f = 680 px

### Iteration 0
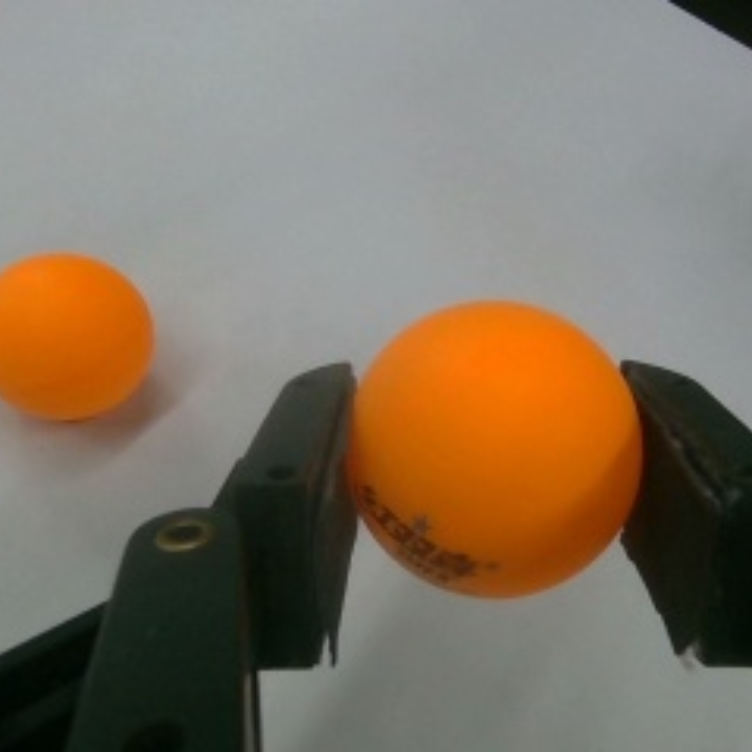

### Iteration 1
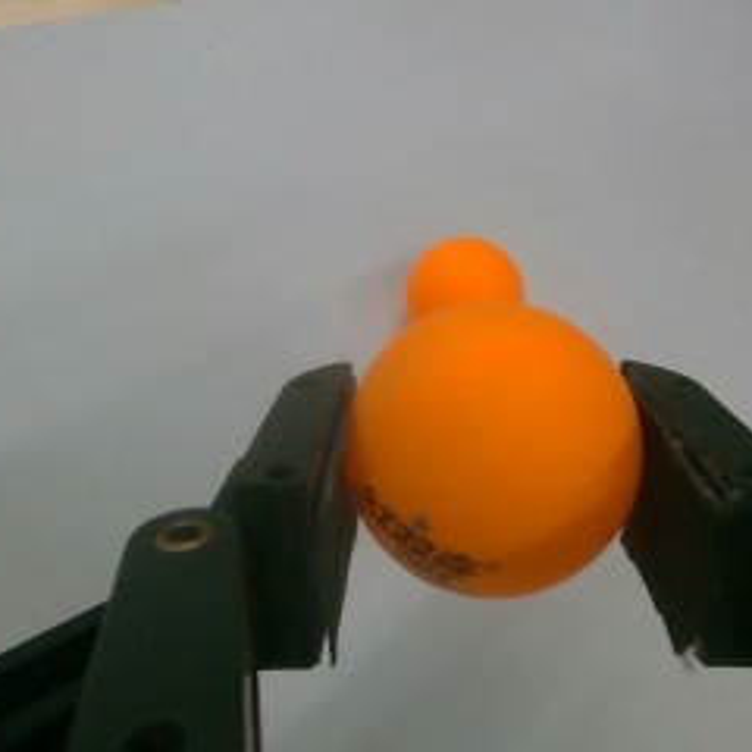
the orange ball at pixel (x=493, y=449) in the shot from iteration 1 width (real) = 3 centimetres
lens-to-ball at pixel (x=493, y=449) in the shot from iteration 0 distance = 7 centimetres
